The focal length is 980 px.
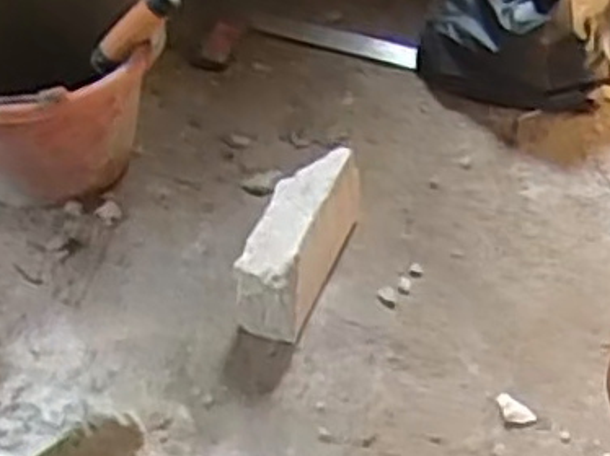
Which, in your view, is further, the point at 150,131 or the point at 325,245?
the point at 150,131

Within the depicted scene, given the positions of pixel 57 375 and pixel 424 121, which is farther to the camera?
pixel 424 121

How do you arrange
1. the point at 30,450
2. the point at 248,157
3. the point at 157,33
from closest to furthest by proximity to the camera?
the point at 30,450
the point at 157,33
the point at 248,157

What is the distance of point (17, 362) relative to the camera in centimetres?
91.4

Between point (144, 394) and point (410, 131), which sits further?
point (410, 131)

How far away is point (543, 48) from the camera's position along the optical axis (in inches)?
42.81

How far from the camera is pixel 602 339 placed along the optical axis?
0.904m

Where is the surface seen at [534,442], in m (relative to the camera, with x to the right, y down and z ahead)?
(0.194, 0.181, 0.832)

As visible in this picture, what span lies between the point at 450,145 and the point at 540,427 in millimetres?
381

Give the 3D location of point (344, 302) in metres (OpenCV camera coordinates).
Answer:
(0.039, 0.070, 0.951)

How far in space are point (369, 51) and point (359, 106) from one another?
0.117m

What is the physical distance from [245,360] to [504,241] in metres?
0.293

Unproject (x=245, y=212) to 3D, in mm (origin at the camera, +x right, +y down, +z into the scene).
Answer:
(-60, -17, 1053)

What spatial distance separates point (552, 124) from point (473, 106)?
9.6cm

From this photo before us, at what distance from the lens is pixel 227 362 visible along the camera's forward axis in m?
0.905

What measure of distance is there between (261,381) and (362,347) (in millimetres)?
94

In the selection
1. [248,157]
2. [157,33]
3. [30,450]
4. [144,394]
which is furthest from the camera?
[248,157]

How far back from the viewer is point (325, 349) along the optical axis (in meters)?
0.912

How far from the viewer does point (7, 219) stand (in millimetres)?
1043

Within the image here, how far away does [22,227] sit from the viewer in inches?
40.75

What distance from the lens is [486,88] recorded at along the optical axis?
3.752 feet

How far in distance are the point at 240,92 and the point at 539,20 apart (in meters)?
0.364

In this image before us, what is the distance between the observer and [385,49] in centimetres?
124.7
